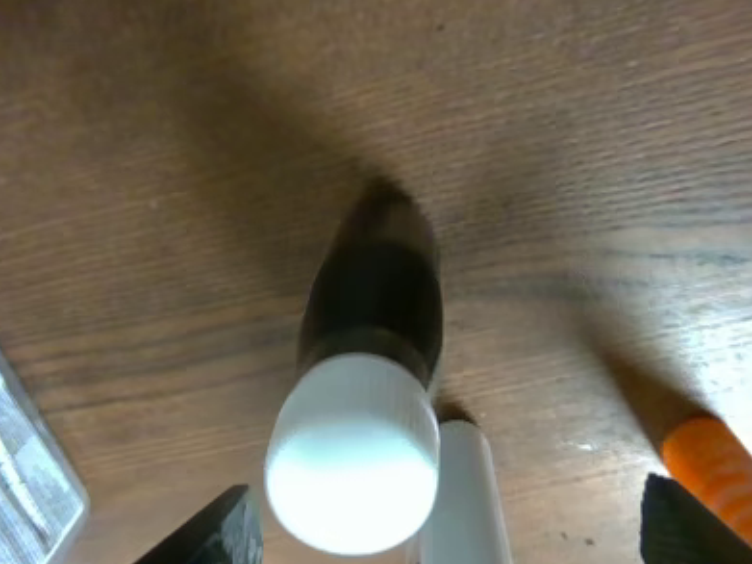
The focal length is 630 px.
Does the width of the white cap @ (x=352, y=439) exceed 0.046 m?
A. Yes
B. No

B

